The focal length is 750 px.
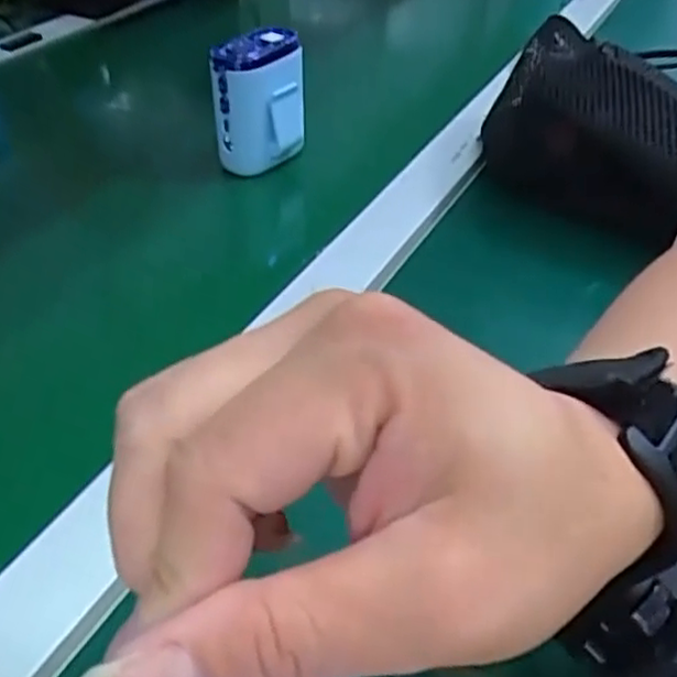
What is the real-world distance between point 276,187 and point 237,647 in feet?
1.48

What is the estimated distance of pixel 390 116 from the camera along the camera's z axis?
1.36 metres

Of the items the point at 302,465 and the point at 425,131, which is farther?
the point at 425,131

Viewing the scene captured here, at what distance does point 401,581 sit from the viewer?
128 mm

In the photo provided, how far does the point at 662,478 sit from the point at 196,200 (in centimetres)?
44.4

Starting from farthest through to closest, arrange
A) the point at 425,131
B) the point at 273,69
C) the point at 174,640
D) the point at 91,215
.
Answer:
the point at 425,131 > the point at 91,215 > the point at 273,69 > the point at 174,640

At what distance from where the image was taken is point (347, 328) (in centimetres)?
13.9

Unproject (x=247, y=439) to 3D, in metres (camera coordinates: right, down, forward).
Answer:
(-0.016, 0.018, 0.133)

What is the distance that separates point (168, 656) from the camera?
0.13 m

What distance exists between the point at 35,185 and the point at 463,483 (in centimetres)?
53.0

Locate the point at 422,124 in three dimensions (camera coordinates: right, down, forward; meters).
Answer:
(0.155, -0.395, 1.387)

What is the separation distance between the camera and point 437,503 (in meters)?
0.14

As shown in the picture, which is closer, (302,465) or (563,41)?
(302,465)

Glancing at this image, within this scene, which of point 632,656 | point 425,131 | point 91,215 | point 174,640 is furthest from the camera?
point 425,131

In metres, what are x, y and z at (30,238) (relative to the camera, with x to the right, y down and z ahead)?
(-0.244, -0.079, 0.592)

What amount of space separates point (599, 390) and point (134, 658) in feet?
0.38

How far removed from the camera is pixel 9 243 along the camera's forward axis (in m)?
0.59

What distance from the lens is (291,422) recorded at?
0.13 meters

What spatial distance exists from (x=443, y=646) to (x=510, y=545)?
2.1 centimetres

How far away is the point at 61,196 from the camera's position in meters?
0.58

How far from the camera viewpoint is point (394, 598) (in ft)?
0.42

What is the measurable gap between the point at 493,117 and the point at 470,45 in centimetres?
65.8

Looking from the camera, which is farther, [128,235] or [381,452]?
[128,235]
